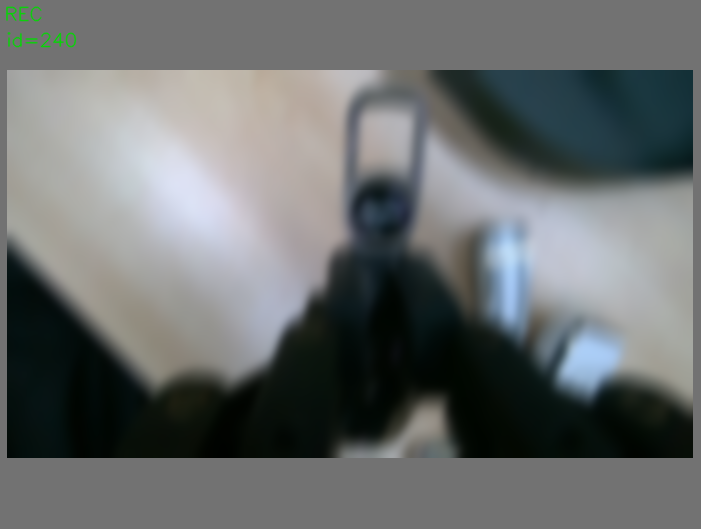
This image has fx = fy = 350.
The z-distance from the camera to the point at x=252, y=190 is 15.9 centimeters.
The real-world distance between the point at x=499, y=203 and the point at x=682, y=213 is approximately 8.1 centimeters.
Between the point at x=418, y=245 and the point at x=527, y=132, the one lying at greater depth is the point at x=418, y=245.
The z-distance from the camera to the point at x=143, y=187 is 16.0 centimeters.
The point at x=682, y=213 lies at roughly 15.6 centimeters from the camera.
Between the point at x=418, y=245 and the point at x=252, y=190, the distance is 8.0 centimeters.
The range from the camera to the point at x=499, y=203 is 15.7 centimeters.
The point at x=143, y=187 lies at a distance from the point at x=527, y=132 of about 16.3 centimeters.
